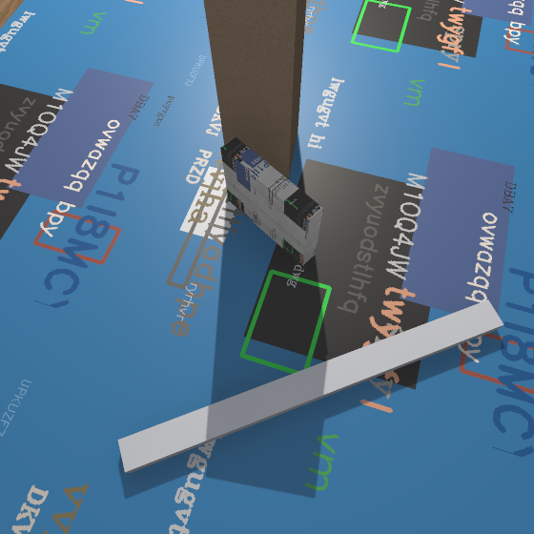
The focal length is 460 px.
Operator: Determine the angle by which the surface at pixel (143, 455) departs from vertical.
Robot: 90°
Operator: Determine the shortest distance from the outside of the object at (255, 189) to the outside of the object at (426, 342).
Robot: 8.4 cm
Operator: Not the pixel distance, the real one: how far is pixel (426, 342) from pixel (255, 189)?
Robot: 17.5 cm
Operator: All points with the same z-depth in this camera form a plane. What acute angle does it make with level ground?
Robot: 26°
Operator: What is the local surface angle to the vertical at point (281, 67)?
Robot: 0°
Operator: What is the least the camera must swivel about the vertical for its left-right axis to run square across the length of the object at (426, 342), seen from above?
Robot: 71°
